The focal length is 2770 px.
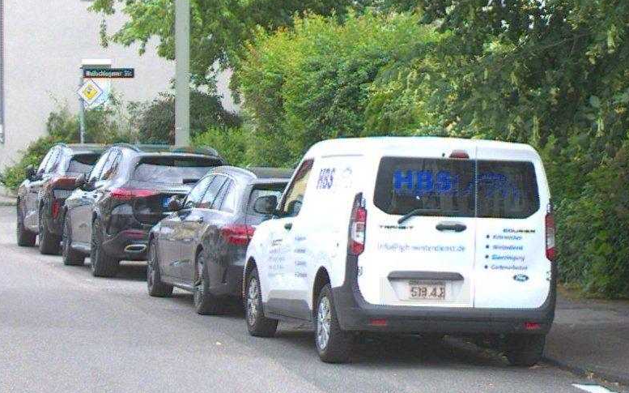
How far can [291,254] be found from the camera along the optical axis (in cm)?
2395

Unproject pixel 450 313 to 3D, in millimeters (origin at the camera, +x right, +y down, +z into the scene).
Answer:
(1043, 895, 21305)

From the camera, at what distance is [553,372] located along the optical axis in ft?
72.1

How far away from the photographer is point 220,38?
55.9 metres

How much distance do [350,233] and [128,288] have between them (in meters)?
10.3

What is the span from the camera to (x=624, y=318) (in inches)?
1027

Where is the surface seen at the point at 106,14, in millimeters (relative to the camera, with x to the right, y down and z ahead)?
(-5552, -4820, 73917)

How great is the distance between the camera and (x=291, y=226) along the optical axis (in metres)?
24.2

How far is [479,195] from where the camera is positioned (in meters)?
21.3

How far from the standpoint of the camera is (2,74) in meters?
77.5

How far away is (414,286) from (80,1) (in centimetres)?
5332

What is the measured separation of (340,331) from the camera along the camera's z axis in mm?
22084

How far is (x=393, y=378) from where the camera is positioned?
21196 mm

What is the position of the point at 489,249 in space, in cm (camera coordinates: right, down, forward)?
(134, 41, 2142)
